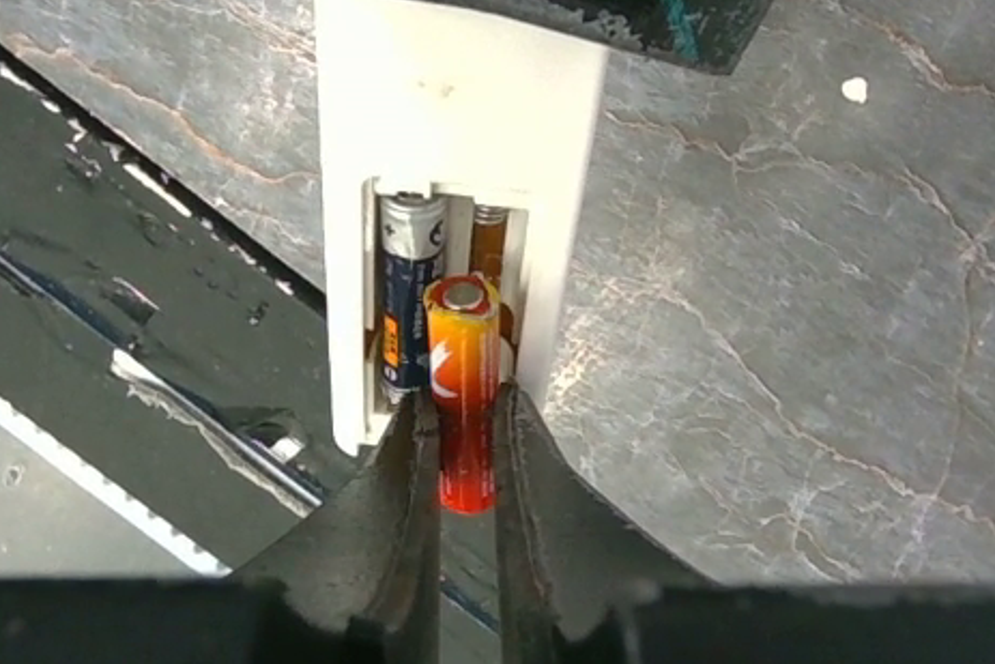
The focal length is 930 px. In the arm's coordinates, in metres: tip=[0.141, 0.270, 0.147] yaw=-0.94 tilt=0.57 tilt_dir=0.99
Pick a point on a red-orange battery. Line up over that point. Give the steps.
Red-orange battery: pixel (460, 299)
Spot straight below the gripper: (579, 201)
Offset right in the picture ≈ 0.002 m
Offset up in the picture ≈ 0.023 m (measured in the arm's xy plane; from this camera angle, the point appears below the landing spot)
Picture right, in the arm's axes = (cos(yaw), sin(yaw)) = (cos(-0.94), sin(-0.94)) = (0.590, -0.808)
Picture up, in the arm's axes = (-sin(yaw), cos(yaw)) = (0.808, 0.590)
Move = offset right × picture right + offset up × picture up = 0.002 × (0.590, -0.808) + 0.023 × (0.808, 0.590) = (0.020, 0.012) m
Target = tip + move = (0.141, 0.270) + (0.020, 0.012) = (0.161, 0.282) m
Distance to move = √(0.020² + 0.012²) = 0.023 m
Lined up to begin with (within 0.02 m)? 0.023 ≥ 0.02, so no
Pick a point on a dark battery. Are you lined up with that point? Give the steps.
Dark battery: pixel (411, 218)
Spot straight below the gripper: (579, 201)
Offset right in the picture ≈ -0.005 m
Offset up in the picture ≈ 0.034 m
Picture right, in the arm's axes = (cos(yaw), sin(yaw)) = (cos(-0.94), sin(-0.94)) = (0.590, -0.808)
Picture up, in the arm's axes = (-sin(yaw), cos(yaw)) = (0.808, 0.590)
Move = offset right × picture right + offset up × picture up = -0.005 × (0.590, -0.808) + 0.034 × (0.808, 0.590) = (0.025, 0.024) m
Target = tip + move = (0.141, 0.270) + (0.025, 0.024) = (0.166, 0.294) m
Distance to move = √(0.025² + 0.024²) = 0.035 m
Lined up (within 0.02 m)? 0.035 ≥ 0.02, so no
